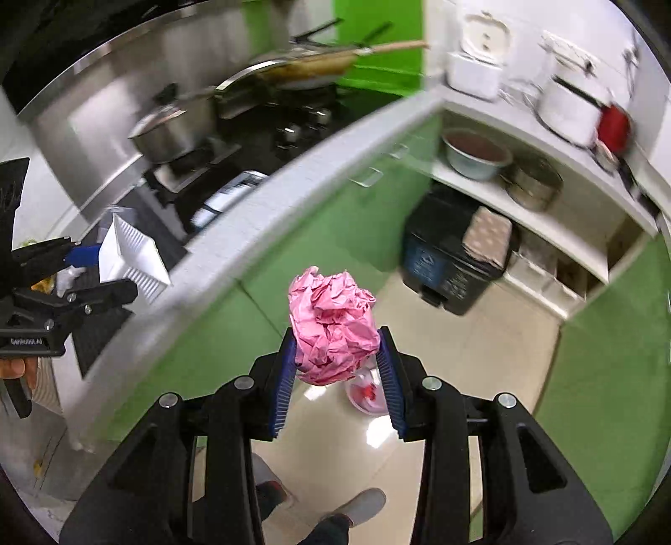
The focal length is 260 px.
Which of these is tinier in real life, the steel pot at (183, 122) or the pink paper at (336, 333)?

The pink paper.

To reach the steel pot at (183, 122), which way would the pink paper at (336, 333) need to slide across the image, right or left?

Left.

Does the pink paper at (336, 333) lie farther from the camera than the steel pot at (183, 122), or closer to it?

Closer.

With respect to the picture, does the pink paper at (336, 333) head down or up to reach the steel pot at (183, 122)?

Up.

